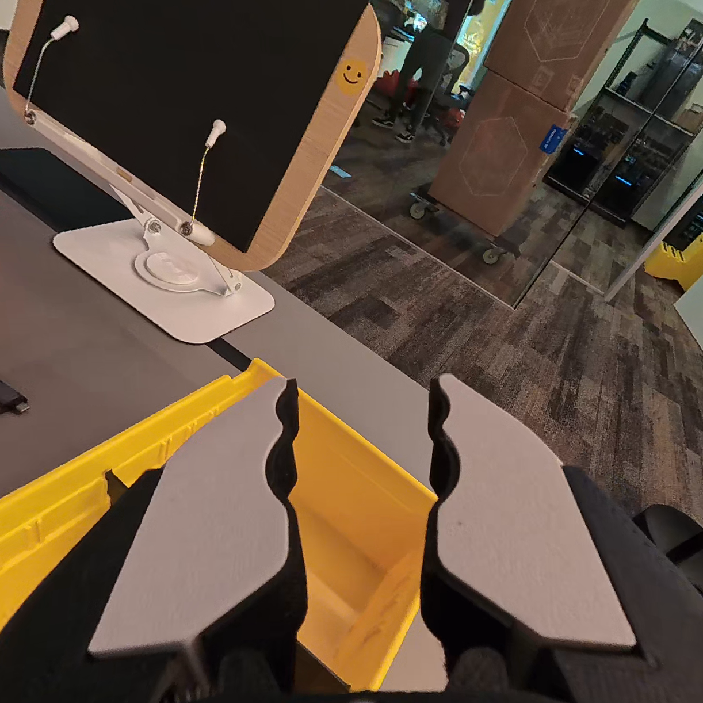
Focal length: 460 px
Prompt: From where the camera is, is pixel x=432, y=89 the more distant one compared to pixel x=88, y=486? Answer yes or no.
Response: Yes

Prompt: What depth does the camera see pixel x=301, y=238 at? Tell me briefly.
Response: It's about 246.2 cm away.

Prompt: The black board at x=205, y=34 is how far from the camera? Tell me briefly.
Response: That's 42.7 cm.

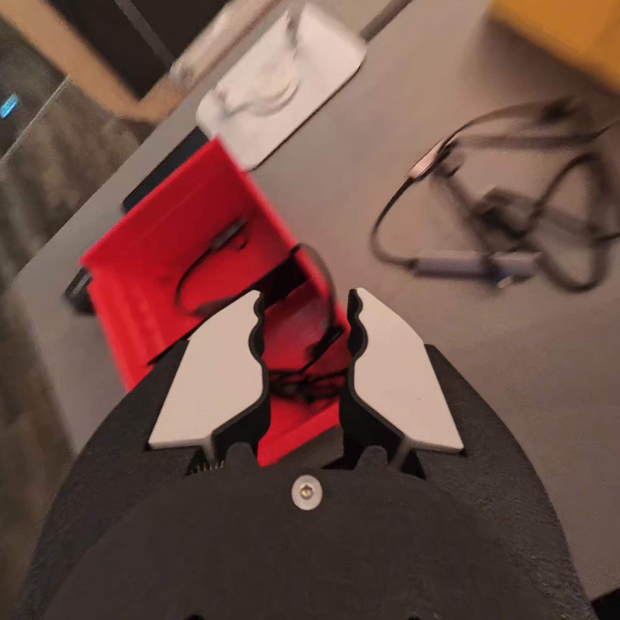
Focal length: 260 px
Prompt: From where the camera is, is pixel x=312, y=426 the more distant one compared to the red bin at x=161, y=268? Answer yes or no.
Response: No

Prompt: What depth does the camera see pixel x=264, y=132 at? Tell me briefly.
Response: It's about 36.6 cm away.

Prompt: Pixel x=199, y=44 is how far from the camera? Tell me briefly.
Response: That's 22.5 cm.

